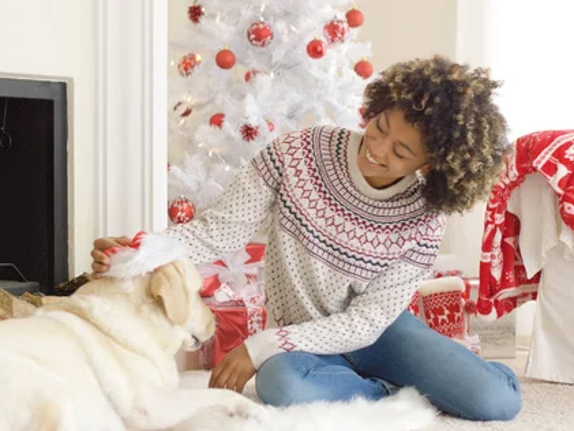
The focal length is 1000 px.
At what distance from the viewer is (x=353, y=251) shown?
2158mm

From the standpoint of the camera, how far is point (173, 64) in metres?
4.26

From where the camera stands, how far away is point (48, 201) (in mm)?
2702

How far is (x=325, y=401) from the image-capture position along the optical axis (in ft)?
6.88

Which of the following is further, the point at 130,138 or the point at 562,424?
the point at 130,138

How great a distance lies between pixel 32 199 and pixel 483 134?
4.35 ft

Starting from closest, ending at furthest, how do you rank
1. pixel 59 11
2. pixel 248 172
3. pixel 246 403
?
pixel 246 403
pixel 248 172
pixel 59 11

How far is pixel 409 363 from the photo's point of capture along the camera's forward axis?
2230 millimetres

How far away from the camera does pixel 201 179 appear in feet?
11.4

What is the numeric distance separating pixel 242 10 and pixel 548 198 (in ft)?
4.61

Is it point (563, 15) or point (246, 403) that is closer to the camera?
point (246, 403)

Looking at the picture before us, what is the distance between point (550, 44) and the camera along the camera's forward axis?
4.07 metres

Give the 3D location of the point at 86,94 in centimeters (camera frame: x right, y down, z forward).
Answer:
(-54, -32, 269)

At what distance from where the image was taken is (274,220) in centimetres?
224

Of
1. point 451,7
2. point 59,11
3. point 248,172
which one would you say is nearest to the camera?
point 248,172

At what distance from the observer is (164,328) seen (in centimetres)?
184

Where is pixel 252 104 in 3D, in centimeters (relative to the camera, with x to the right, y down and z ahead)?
(-12, -39, 354)

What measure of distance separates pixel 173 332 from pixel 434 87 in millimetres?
713

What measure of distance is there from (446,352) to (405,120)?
54 centimetres

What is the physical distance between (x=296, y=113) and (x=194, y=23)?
0.50 m

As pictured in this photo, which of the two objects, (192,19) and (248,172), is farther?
(192,19)

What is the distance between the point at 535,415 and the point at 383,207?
0.59m

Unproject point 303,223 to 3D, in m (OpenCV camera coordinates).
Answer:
(0.04, 0.02, 2.16)
